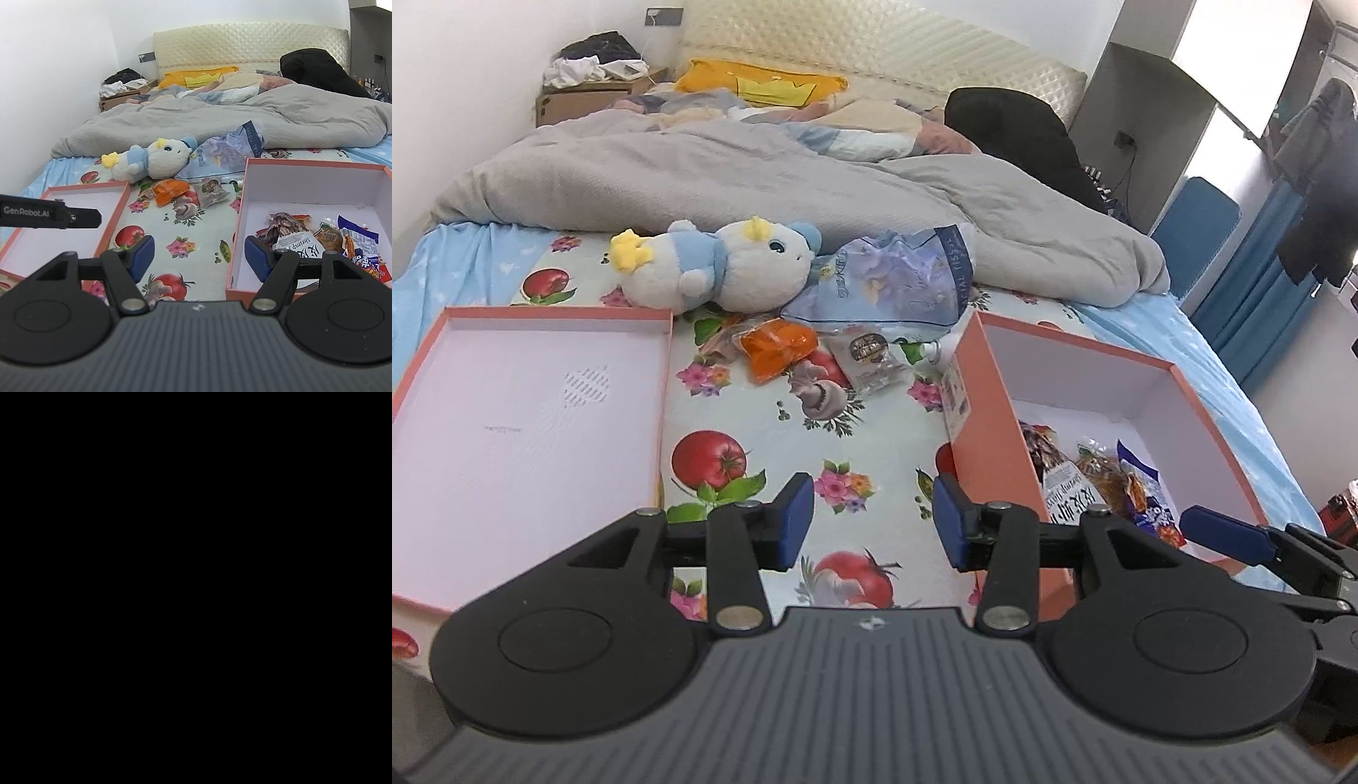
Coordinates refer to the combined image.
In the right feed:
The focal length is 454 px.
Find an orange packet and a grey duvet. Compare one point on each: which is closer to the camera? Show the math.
Orange packet: pixel (778, 347), depth ≈ 46.5 cm
Grey duvet: pixel (755, 181), depth ≈ 65.4 cm
Comparison: 46.5 < 65.4
Closer to the camera: orange packet
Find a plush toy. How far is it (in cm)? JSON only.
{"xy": [718, 269], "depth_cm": 46.7}
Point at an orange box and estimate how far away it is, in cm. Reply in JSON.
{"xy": [987, 398], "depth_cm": 40.4}
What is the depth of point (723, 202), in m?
0.58
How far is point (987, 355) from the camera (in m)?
0.42
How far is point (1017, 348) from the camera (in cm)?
49.9
